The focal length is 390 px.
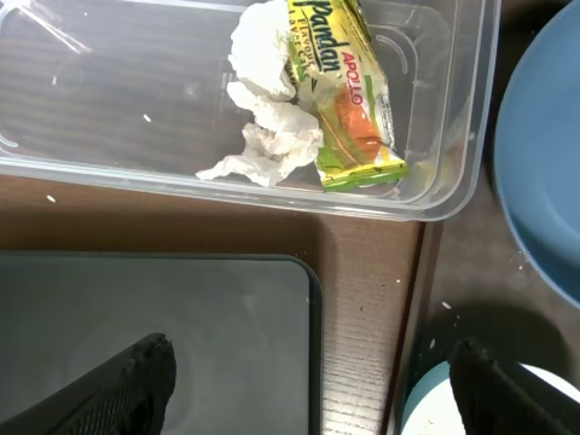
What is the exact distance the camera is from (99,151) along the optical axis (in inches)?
10.99

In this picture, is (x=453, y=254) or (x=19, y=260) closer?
(x=453, y=254)

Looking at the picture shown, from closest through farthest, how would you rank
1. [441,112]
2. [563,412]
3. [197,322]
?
1. [563,412]
2. [441,112]
3. [197,322]

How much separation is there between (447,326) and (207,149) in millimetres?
202

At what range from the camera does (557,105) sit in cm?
24.6

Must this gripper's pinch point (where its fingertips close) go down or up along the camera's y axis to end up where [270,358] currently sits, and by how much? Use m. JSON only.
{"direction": "down", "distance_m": 0.063}

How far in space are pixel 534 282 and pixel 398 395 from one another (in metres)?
0.119

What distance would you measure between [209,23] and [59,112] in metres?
0.122

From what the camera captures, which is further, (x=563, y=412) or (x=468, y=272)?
(x=468, y=272)

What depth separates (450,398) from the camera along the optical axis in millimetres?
219

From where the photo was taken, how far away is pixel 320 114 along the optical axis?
24.5 cm

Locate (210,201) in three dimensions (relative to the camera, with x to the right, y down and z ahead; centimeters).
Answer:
(-5.4, -1.1, 27.4)

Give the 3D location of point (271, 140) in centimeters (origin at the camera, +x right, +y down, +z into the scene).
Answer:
(-1.1, -4.5, 23.2)

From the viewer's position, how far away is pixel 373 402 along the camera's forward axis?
0.265m

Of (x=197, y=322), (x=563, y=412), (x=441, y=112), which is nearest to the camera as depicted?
(x=563, y=412)

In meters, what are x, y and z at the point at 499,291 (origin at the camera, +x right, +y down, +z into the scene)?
(0.140, 0.050, 0.253)

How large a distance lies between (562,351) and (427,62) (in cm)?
21.2

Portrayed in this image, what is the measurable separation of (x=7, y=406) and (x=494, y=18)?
38.4cm

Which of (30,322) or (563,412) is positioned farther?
(30,322)

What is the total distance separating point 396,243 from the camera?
26.1cm

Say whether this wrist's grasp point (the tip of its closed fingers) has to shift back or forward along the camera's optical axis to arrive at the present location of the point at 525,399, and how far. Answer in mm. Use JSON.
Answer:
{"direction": "back", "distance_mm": 30}

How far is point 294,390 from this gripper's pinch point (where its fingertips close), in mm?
193

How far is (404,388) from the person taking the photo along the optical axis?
0.262 metres

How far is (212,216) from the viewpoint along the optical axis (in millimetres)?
274

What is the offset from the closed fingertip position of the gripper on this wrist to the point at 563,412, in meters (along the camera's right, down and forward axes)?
(0.039, -0.003, -0.036)

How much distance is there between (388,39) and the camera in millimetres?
255

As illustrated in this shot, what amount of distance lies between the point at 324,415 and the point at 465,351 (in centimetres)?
20.9
